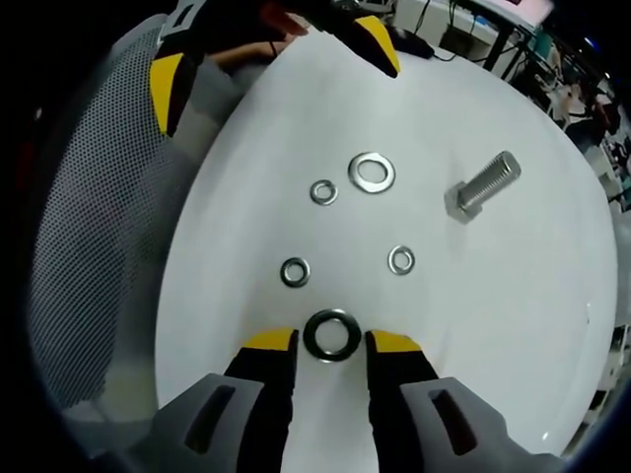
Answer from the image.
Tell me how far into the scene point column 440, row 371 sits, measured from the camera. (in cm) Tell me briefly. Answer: 11.1 cm or so.
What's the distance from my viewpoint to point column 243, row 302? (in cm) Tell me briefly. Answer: Looks like 12.9 cm.
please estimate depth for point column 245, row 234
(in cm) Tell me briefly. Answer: Its depth is about 14.0 cm.
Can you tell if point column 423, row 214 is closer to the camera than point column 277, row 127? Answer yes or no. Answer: yes
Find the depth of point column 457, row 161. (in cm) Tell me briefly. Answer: I'd estimate 15.1 cm.
